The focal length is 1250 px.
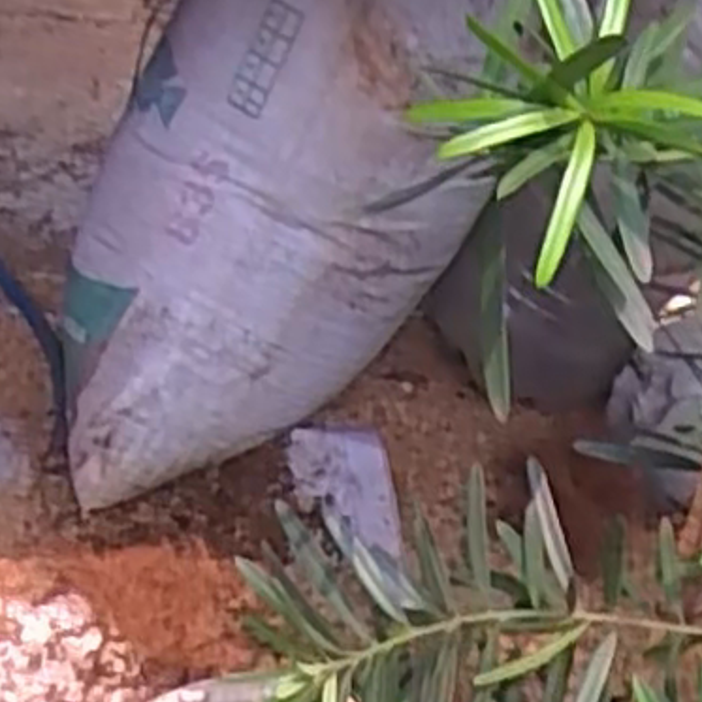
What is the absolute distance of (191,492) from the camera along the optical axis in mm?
1195

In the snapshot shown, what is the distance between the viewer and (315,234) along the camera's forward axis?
1.12m

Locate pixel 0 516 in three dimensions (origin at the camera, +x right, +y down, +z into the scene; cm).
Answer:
(-30.9, 14.6, 112.2)

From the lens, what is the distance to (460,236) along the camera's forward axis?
3.914 ft

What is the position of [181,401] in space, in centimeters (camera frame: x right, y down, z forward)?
(-15.6, 4.6, 115.8)

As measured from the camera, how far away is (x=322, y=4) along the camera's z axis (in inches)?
39.59

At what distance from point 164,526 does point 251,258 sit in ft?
0.83

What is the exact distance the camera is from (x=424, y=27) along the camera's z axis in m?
1.01

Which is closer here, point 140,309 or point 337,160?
point 337,160

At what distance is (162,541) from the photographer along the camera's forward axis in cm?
112.5

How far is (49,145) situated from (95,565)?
2.306ft

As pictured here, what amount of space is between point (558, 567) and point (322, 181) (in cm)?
60.1

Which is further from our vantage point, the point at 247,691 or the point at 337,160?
the point at 337,160

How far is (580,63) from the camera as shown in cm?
32.7

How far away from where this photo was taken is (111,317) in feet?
3.86

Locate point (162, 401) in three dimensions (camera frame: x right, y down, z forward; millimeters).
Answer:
(-173, 46, 1155)

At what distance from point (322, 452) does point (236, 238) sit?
0.24 metres

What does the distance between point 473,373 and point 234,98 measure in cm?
43.3

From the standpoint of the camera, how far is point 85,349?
1.19m

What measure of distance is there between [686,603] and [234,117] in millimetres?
664

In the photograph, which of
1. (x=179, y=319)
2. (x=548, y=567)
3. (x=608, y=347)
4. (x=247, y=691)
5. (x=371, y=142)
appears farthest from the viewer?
(x=608, y=347)

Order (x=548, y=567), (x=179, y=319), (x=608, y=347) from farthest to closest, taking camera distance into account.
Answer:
(x=608, y=347)
(x=179, y=319)
(x=548, y=567)

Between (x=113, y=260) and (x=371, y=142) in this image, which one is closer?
(x=371, y=142)
